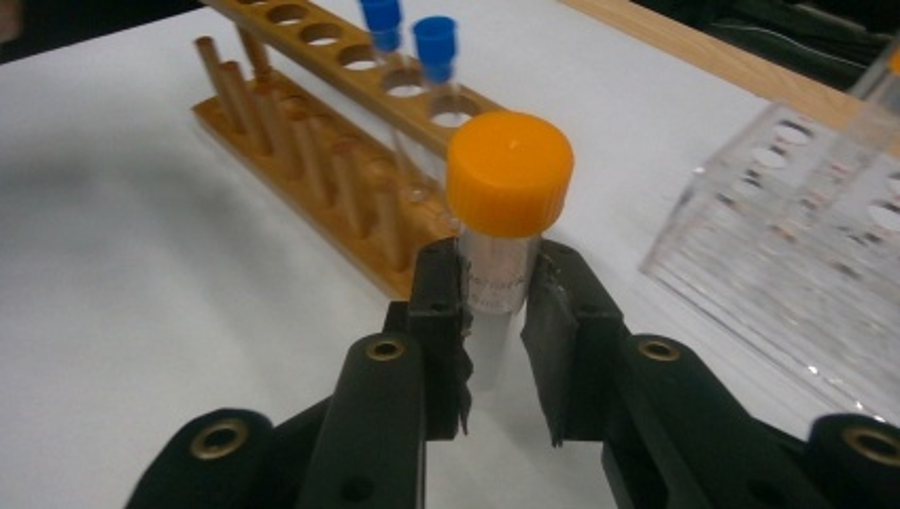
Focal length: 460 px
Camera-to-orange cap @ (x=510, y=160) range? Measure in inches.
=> About 2.4 inches
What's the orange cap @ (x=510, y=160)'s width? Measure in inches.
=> About 0.6 inches
